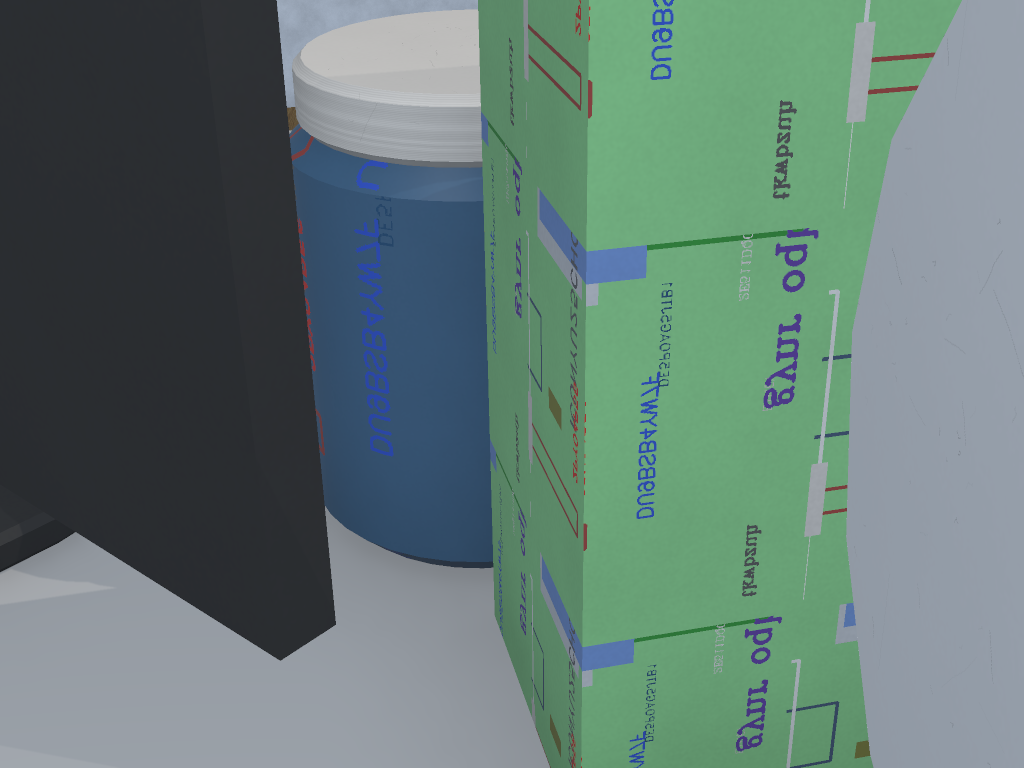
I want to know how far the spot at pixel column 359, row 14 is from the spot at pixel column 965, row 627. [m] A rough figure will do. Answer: Around 3.42 m
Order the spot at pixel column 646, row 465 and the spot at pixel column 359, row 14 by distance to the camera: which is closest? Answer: The spot at pixel column 646, row 465
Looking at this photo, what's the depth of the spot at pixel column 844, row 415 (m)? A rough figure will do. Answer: Around 0.21 m
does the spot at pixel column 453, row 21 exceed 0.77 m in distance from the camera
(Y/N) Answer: N
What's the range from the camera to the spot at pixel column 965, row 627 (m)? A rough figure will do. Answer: Around 0.12 m
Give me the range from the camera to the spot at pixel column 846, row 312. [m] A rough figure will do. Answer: Around 0.20 m
